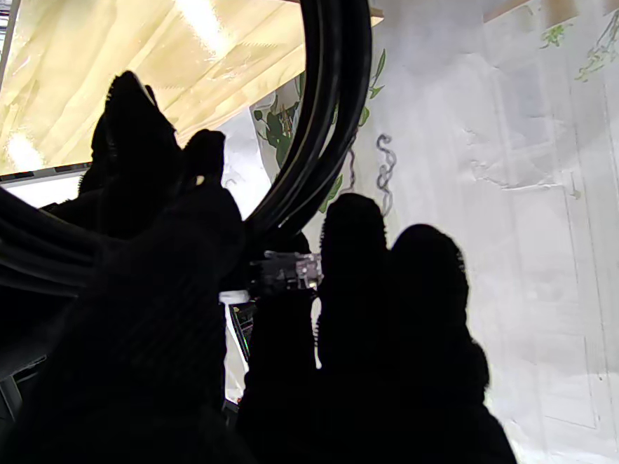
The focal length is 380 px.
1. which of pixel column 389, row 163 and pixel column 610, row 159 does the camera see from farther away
Pixel column 389, row 163 is the farther one.
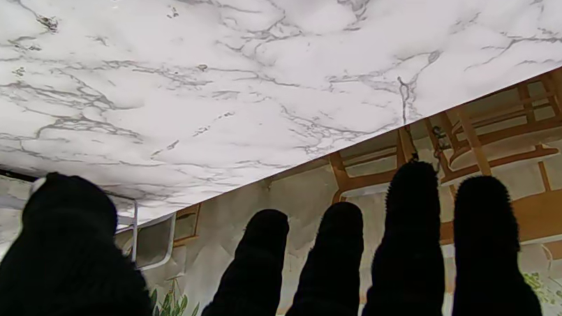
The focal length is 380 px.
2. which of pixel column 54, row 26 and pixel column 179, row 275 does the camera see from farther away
Pixel column 179, row 275 is the farther one.
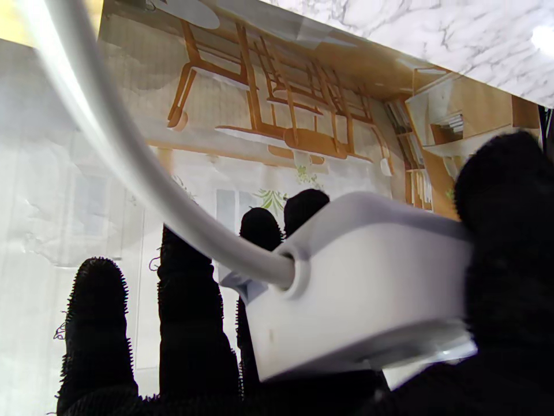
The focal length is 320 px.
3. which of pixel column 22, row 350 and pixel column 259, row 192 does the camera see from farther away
Pixel column 259, row 192 is the farther one.
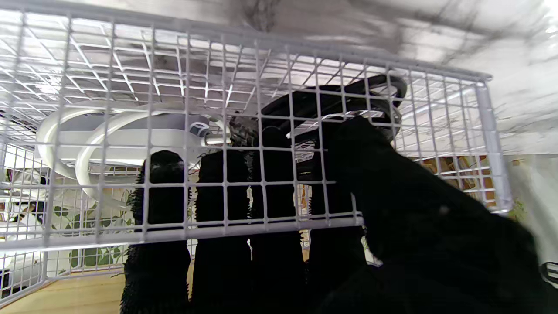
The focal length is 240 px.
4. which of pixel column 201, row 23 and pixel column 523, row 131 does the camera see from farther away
Pixel column 523, row 131 is the farther one.
